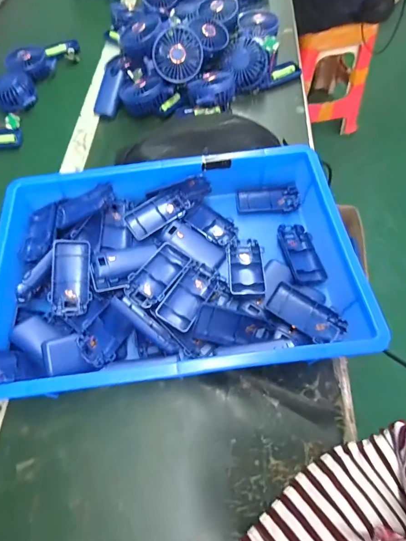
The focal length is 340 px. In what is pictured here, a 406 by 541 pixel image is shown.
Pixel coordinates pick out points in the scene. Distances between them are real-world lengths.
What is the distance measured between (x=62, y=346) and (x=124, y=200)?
22.8 cm

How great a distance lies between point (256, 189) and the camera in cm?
52.2

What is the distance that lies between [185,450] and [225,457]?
0.044 m

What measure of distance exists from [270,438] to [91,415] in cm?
20.4

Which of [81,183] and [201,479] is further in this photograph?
[81,183]

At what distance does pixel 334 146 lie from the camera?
153.2 centimetres

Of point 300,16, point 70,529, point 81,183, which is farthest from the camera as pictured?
point 300,16

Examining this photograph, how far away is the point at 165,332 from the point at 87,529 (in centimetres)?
20.7

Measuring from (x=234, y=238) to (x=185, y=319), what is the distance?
0.142 m

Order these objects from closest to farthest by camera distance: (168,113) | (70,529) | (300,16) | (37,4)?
1. (70,529)
2. (168,113)
3. (37,4)
4. (300,16)

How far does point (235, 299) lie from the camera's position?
45.3 cm

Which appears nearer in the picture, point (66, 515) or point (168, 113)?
point (66, 515)

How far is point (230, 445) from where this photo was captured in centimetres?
38.9

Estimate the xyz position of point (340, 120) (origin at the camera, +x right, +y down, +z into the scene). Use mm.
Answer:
(616, -679, 1482)

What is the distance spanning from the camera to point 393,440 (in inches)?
12.97

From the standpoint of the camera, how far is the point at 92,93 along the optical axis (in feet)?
2.121

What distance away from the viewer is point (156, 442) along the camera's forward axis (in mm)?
389

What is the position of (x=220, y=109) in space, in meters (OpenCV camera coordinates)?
(0.031, -0.297, 0.597)

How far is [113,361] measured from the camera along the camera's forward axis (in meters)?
0.383

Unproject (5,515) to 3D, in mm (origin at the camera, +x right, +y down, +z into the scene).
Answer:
(-206, 252, 365)

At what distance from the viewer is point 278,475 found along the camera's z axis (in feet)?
1.238

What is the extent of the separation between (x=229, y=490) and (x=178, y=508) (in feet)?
0.181

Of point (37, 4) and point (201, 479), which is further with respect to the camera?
point (37, 4)
